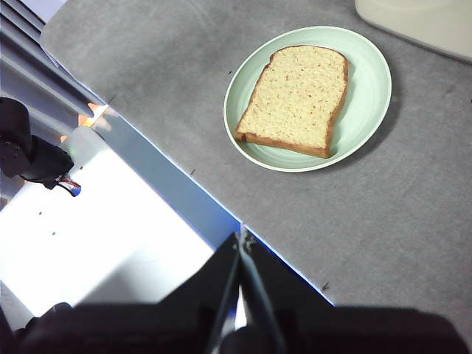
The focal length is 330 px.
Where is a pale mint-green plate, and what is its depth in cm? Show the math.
Location: (369, 85)
Edge pixels: (229, 134), (386, 64)
Span in the image = sqrt((386 - 229)^2 + (134 - 64)^2) = 172 px
Actual span: about 20.0 cm
Depth = focal length * actual span / span in the image = 330 * 20.0 / 172 = 38.4 cm
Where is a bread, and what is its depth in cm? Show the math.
Location: (299, 94)
Edge pixels: (254, 88), (341, 106)
Span in the image = sqrt((341 - 254)^2 + (106 - 88)^2) = 89 px
Actual span: about 11.2 cm
Depth = focal length * actual span / span in the image = 330 * 11.2 / 89 = 41.5 cm
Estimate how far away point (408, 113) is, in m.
0.366
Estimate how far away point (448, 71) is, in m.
0.366
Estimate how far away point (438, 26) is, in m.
0.365
